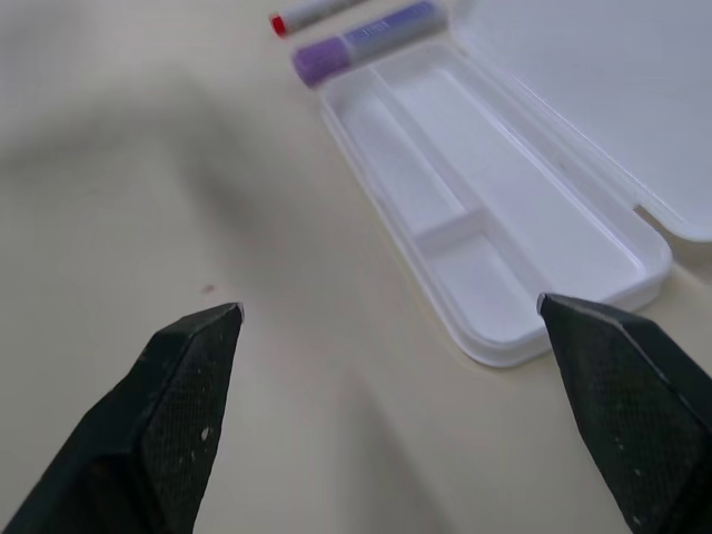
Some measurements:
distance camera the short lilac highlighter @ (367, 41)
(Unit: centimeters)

30.5 centimeters

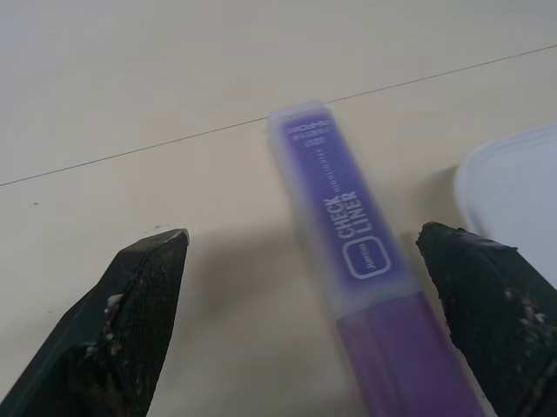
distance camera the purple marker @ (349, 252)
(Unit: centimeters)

10.9 centimeters

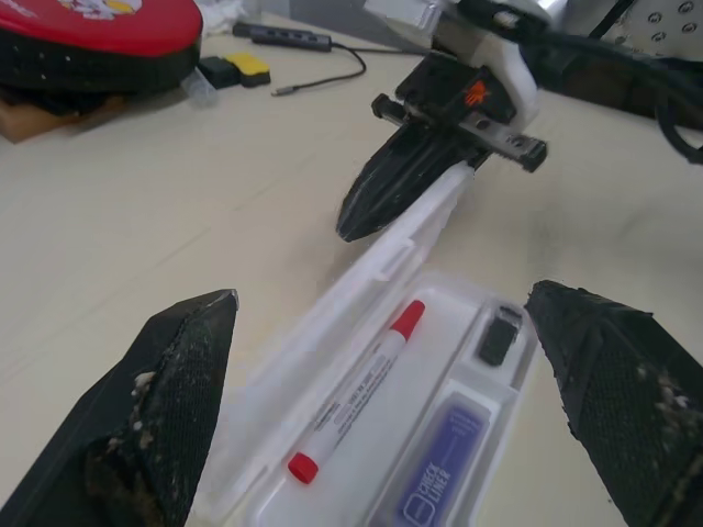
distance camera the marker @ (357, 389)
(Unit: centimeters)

24.6 centimeters

